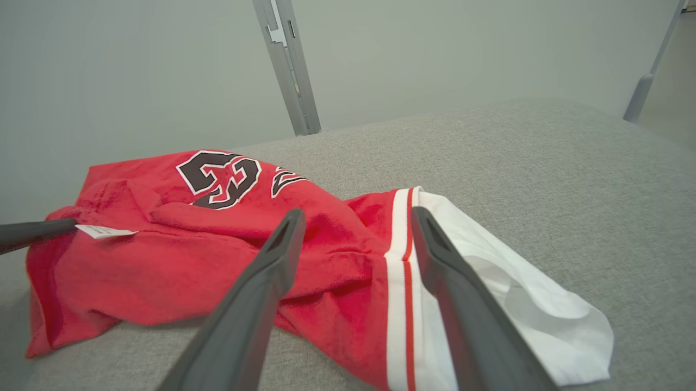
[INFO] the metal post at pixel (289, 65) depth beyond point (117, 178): 37.1cm.
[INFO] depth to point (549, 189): 22.9cm.
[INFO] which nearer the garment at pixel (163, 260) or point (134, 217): The garment at pixel (163, 260).
